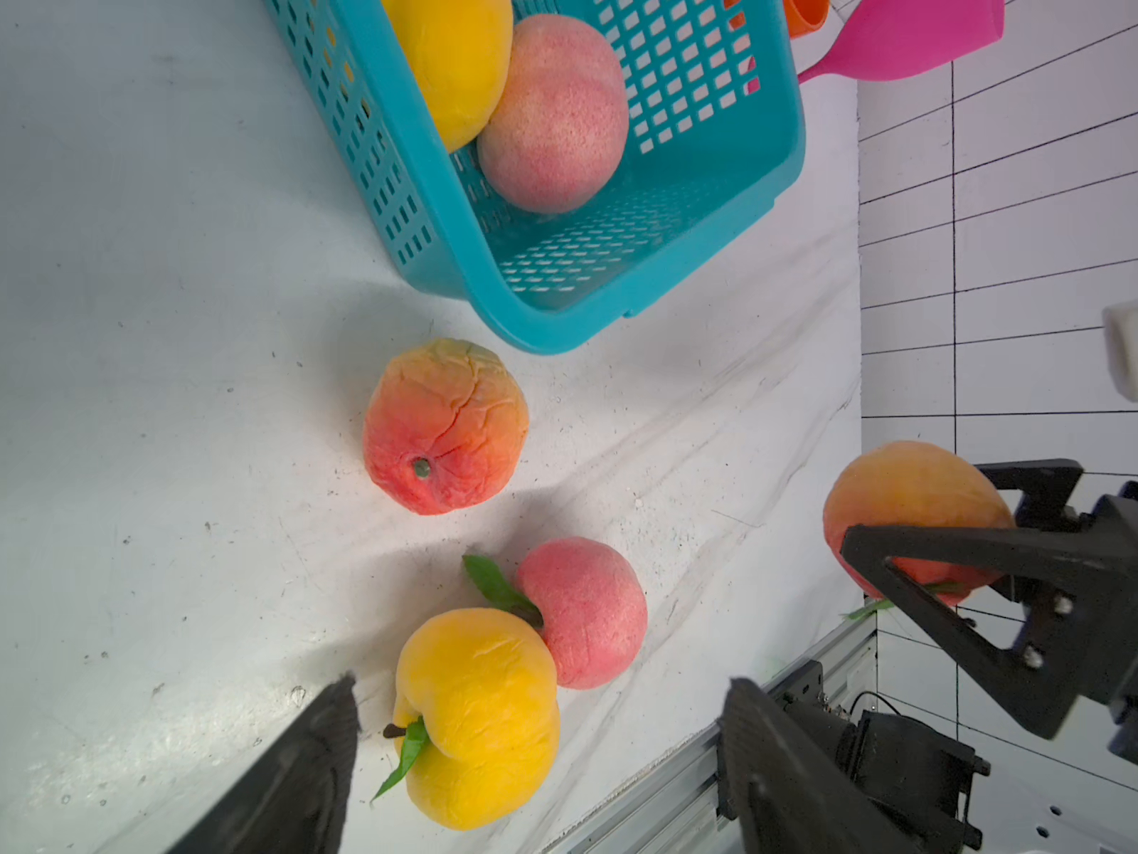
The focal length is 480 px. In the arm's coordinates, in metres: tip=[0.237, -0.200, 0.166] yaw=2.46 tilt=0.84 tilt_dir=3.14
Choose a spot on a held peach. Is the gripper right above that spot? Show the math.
Held peach: at (911, 503)
Going straight down, the gripper lands at: (300, 557)
Offset right in the picture: about 0.185 m
Offset up in the picture: about 0.021 m
Picture right, in the arm's axes = (cos(yaw), sin(yaw)) = (cos(2.46), sin(2.46)) = (-0.777, 0.630)
Picture up, in the arm's axes = (-sin(yaw), cos(yaw)) = (-0.630, -0.777)
Move = offset right * picture right + offset up * picture up = 0.185 * (-0.777, 0.630) + 0.021 * (-0.630, -0.777) = (-0.157, 0.100) m
New position = tip + move = (0.237, -0.200) + (-0.157, 0.100) = (0.080, -0.100) m
Length of the move = sqrt((-0.157)^2 + 0.100^2) = 0.186 m
Lined up (within 0.02 m)? 0.186 >= 0.02, so no
